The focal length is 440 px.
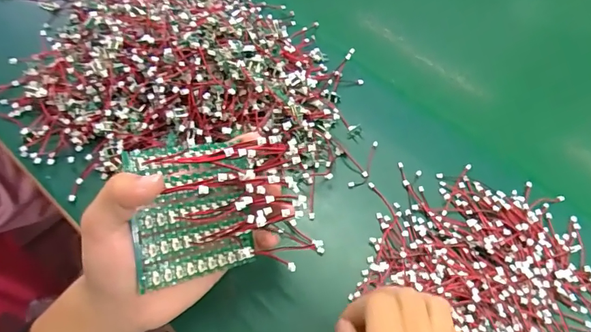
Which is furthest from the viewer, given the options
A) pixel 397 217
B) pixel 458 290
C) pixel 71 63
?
pixel 71 63

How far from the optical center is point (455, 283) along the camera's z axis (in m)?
0.328

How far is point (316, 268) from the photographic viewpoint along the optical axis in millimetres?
347

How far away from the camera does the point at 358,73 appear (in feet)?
1.455

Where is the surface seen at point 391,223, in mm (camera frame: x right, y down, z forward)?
(81, 48, 362)

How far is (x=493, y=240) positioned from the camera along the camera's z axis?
346 millimetres

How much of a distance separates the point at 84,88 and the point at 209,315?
23.3 cm

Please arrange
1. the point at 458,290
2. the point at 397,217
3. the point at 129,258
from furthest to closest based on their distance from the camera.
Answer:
the point at 397,217, the point at 458,290, the point at 129,258

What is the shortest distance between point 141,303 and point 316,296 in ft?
0.429

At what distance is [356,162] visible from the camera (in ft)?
1.299

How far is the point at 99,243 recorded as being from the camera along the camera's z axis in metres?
0.258

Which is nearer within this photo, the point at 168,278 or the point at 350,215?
the point at 168,278

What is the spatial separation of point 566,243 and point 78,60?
0.468 metres

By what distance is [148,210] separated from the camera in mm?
273

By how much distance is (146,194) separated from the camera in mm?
248

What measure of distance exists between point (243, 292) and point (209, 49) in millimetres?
197

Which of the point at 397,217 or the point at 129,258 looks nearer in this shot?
the point at 129,258

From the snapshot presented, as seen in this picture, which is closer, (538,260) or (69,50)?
(538,260)

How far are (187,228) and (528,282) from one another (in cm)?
26.0

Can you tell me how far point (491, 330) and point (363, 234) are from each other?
0.116m

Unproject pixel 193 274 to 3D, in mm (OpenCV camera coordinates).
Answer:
(-67, 71, 287)

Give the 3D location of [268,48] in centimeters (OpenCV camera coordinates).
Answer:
(-2.4, -10.6, 39.7)

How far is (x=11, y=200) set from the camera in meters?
0.653
